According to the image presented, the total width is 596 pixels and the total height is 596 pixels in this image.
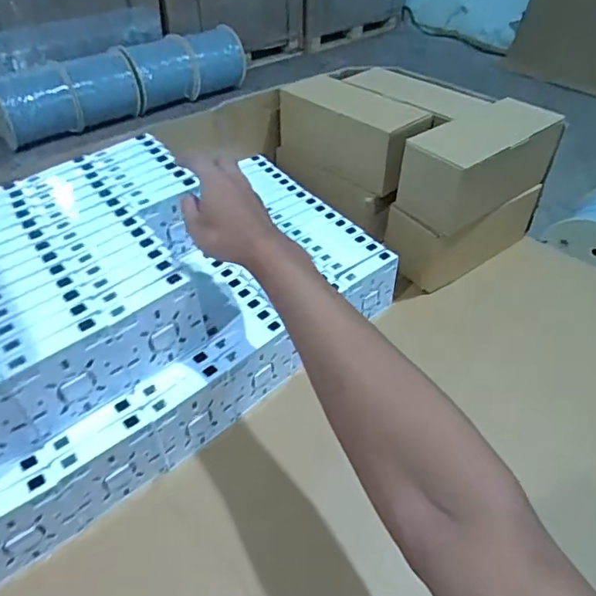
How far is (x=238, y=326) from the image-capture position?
551 millimetres

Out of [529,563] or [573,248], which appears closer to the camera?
[529,563]

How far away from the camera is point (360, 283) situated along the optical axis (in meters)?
0.612

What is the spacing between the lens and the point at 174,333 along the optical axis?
0.496 meters

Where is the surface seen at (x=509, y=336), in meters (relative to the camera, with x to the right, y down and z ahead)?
(0.275, 0.051, 0.661)

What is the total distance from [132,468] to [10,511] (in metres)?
0.107

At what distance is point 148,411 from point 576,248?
5.210ft

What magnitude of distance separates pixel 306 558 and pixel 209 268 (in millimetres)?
340

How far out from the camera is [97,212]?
0.549 m

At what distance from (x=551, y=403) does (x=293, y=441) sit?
1.024ft

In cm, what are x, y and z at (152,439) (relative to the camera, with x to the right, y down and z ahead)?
(-13.8, 13.4, 48.1)

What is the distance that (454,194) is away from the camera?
0.613 metres

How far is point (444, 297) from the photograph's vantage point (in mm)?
696

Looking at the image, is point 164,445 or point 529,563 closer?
point 529,563

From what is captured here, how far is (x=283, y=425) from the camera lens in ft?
1.861

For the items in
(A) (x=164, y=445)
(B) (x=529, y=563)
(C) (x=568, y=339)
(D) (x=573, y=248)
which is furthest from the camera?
(D) (x=573, y=248)

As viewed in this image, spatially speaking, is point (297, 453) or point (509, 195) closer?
point (297, 453)

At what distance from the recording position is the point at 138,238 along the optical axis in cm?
51.8

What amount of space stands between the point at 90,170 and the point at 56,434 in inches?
12.48

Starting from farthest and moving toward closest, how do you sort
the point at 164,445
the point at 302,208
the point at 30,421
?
the point at 302,208
the point at 164,445
the point at 30,421

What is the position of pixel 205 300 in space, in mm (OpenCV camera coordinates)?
(-106, 3, 581)

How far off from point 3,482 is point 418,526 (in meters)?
0.336

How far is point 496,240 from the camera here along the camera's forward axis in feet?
2.424
